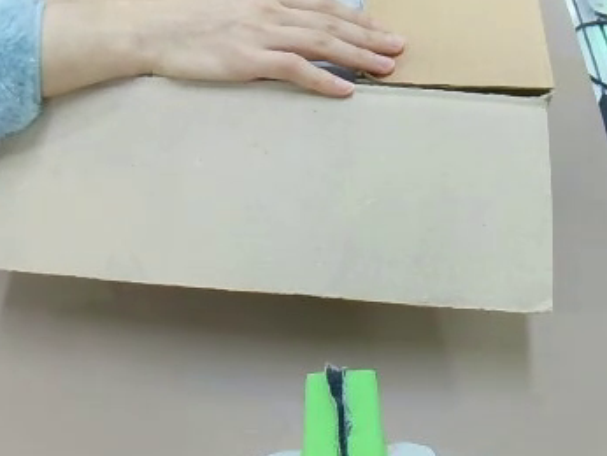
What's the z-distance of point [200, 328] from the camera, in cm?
Roughly 39.5cm from the viewpoint.
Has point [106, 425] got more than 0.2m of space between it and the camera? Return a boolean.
True
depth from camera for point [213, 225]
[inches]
Its depth is about 13.5in.
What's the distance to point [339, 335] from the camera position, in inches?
15.4in.
